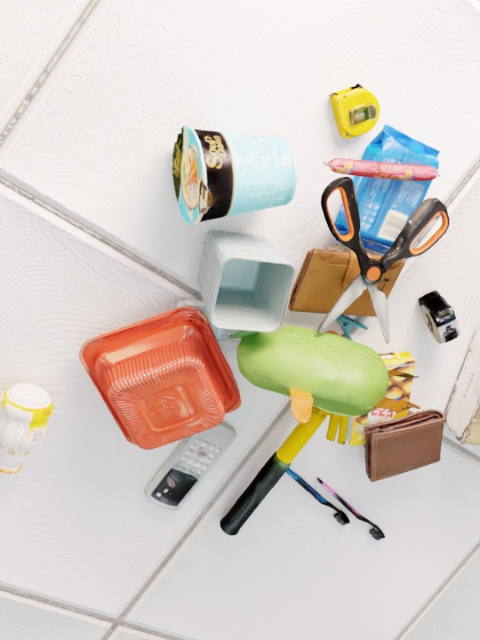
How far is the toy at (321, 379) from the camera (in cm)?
102.7
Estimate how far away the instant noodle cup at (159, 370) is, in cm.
102.0
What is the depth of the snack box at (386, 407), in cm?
119.1
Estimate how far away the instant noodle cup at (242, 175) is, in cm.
93.0
